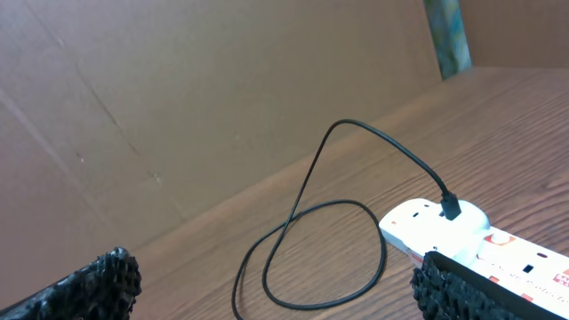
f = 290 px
Is the white power strip at x=516, y=263 located at the right of the gripper, in this picture? Yes or no?
Answer:
yes
Determine the axial distance between the fingertips and the white power strip at x=516, y=263. Measure in centimetres. Digits only.
Answer:
10.0
